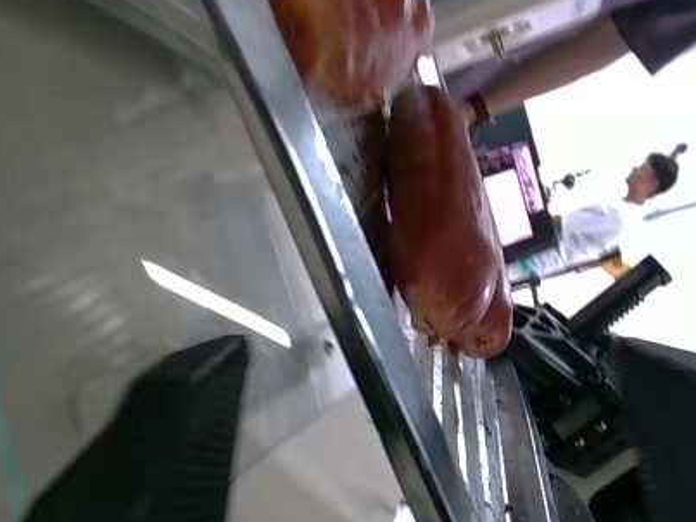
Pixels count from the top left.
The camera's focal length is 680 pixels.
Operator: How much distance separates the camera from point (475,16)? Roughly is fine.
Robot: 14 inches
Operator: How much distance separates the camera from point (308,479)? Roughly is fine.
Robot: 11 inches
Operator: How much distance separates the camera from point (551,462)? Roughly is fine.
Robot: 10 inches
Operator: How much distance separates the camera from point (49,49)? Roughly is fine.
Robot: 8 inches
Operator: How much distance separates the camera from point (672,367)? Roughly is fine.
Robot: 3 inches
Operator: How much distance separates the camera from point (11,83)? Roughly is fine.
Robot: 7 inches
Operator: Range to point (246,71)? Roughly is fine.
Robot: 3 inches
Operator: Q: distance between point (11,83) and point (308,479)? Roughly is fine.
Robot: 7 inches
